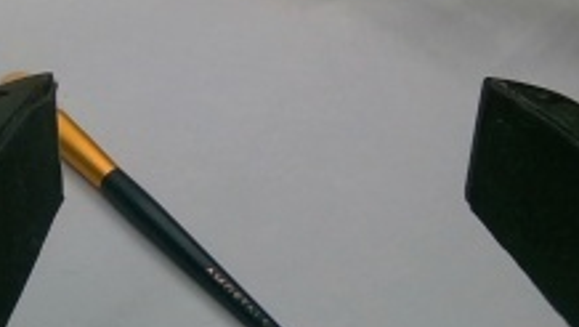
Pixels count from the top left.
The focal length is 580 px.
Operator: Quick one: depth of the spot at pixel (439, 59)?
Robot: 42.0 centimeters or so.
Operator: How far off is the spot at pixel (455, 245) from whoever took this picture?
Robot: About 29.2 centimeters from the camera.
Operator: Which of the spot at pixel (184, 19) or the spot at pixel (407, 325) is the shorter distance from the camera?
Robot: The spot at pixel (407, 325) is closer to the camera.
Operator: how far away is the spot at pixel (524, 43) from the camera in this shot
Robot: About 47.1 centimeters from the camera.
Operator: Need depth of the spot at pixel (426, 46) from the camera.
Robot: 42.7 centimeters, roughly.
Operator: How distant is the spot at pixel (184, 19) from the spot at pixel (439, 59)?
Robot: About 18.2 centimeters, straight-line.
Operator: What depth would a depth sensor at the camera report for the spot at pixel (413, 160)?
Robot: It's 33.0 centimeters away.
